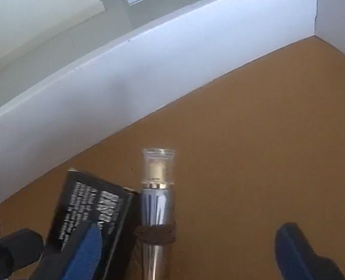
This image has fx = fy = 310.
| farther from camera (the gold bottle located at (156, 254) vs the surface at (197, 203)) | The surface at (197, 203). |
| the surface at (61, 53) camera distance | 1617 mm. |
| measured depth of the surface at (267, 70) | 323 mm. |
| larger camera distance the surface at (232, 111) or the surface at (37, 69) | The surface at (37, 69). |
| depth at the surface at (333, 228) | 202 mm. |
